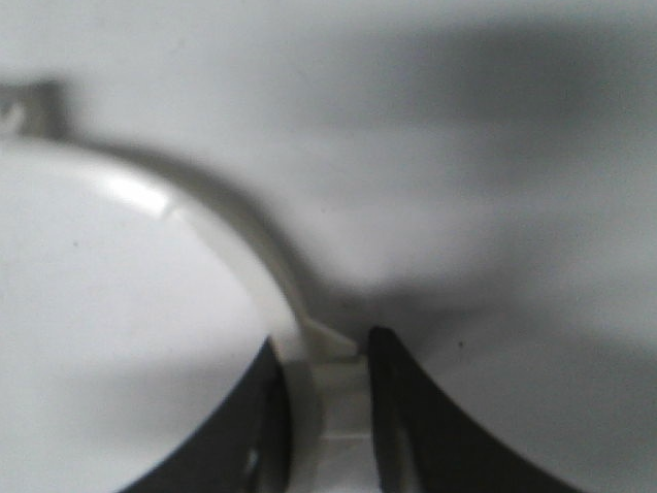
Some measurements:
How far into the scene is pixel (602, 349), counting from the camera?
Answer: 129 millimeters
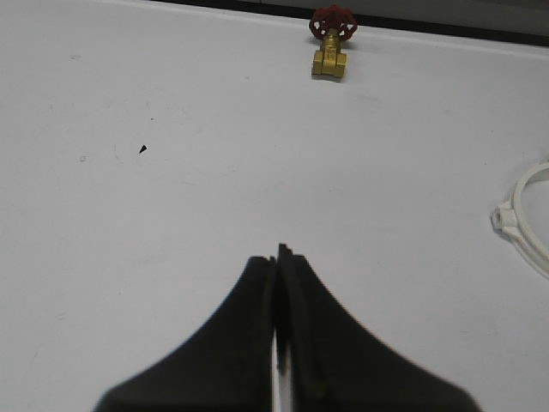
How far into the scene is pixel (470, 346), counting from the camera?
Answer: 297 millimeters
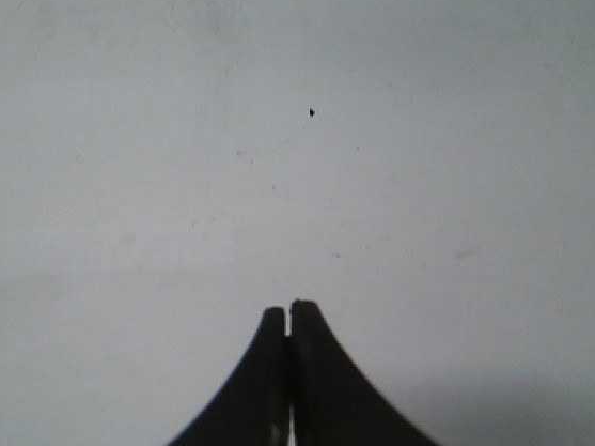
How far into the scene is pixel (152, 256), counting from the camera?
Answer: 338 millimeters
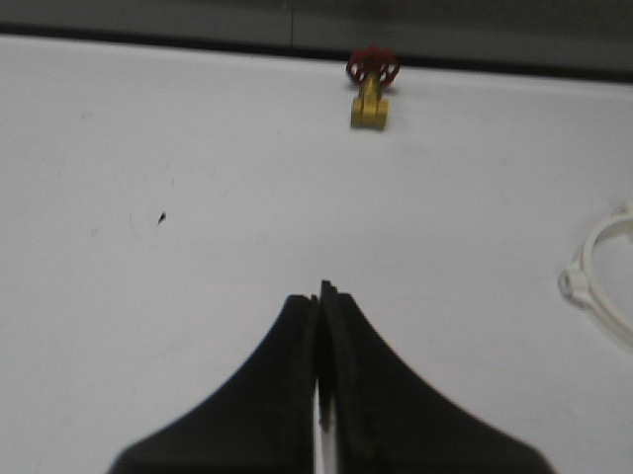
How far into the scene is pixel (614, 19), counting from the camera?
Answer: 480 millimeters
